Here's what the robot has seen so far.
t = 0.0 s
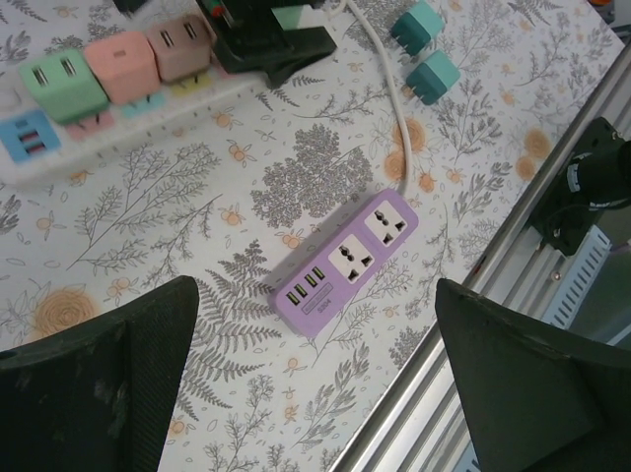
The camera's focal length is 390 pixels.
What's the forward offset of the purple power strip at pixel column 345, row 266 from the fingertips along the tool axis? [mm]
120 mm

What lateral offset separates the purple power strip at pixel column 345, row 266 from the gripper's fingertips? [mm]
Right by 27 mm

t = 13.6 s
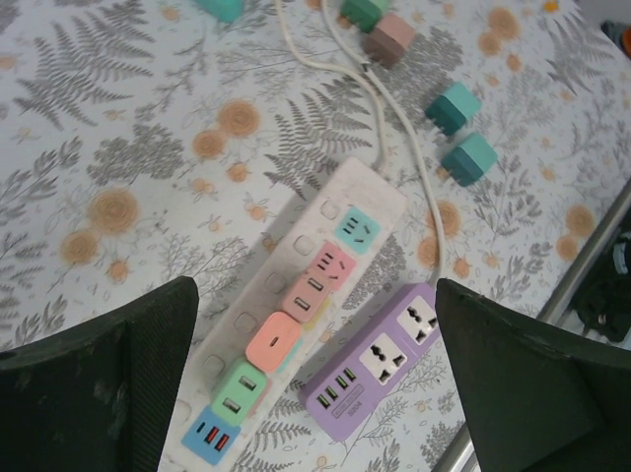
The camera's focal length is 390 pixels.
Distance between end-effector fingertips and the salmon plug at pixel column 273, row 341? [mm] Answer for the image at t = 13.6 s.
150 mm

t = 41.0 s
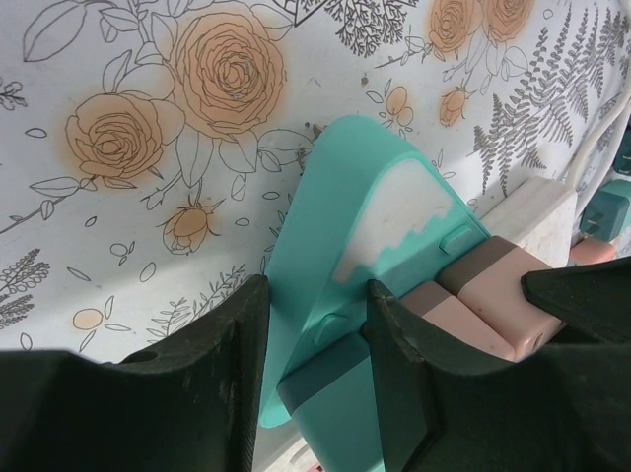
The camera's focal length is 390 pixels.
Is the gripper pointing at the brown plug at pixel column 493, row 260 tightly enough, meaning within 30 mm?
Nope

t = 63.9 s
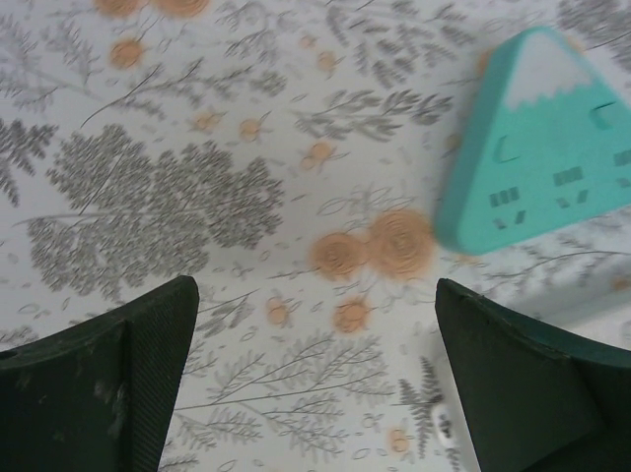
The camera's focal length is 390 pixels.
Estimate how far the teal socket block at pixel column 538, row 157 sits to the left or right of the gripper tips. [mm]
Right by 127 mm

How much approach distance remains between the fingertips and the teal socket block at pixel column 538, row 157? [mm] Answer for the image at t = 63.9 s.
96 mm

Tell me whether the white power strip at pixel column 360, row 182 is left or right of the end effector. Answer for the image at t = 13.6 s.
Right

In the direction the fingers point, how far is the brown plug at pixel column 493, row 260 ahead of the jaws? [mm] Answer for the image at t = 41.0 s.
20 mm

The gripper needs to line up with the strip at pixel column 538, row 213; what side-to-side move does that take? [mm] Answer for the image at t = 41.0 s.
Right by 137 mm

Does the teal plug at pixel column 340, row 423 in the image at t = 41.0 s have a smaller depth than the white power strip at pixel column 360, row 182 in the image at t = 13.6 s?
Yep

